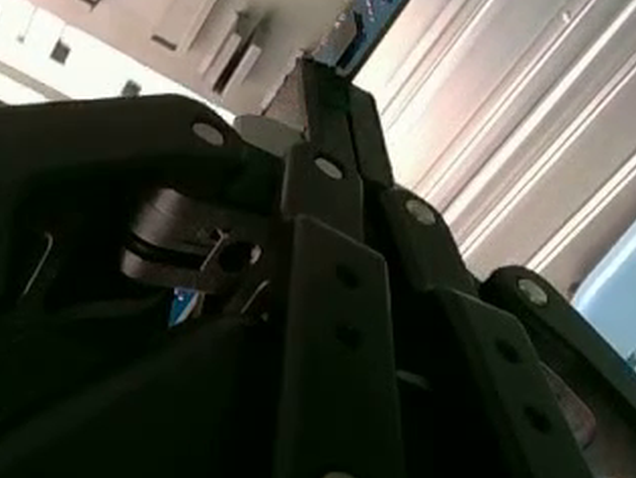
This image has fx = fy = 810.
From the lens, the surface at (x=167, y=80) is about 39.6 centimetres away.
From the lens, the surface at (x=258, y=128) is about 13.7 centimetres away.
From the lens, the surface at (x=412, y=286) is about 11.4 centimetres away.
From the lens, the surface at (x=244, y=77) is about 38.9 centimetres away.
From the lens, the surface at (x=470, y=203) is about 43.6 centimetres away.
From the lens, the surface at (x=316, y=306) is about 9.1 centimetres away.
